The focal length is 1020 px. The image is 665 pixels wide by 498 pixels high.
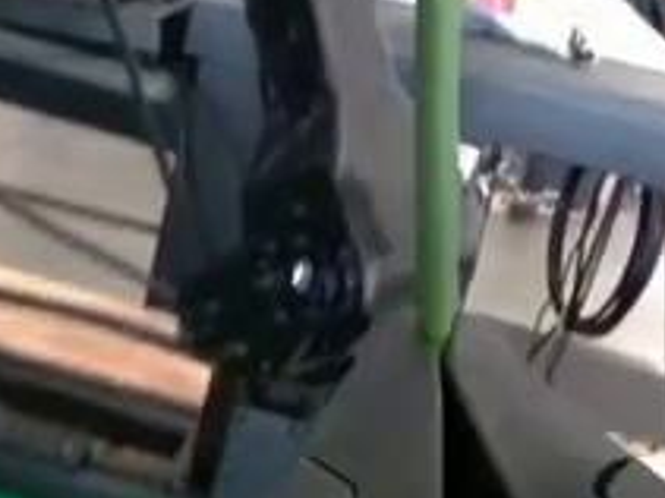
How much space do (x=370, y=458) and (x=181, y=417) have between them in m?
0.377

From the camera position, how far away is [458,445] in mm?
86

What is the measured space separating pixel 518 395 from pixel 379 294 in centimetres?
26.3

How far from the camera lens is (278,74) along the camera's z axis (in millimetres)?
358

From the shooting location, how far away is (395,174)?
357mm

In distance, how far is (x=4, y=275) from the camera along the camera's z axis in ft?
1.774

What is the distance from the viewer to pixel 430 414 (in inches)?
3.28

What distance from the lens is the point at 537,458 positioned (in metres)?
0.075

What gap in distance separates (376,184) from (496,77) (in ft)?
1.340

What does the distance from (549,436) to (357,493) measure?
0.056ft

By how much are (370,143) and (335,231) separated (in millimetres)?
33

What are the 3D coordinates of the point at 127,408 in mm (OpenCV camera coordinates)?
(-87, 67, 438)

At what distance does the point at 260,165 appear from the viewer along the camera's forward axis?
14.35 inches

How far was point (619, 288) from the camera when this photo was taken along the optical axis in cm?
120.3

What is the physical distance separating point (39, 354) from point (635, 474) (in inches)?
16.54

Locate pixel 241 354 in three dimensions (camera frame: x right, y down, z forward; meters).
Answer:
(-0.034, 0.039, 0.384)

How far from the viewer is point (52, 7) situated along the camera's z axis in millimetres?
788

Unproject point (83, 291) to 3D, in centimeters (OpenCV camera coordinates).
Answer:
(-13.3, 2.2, 54.9)
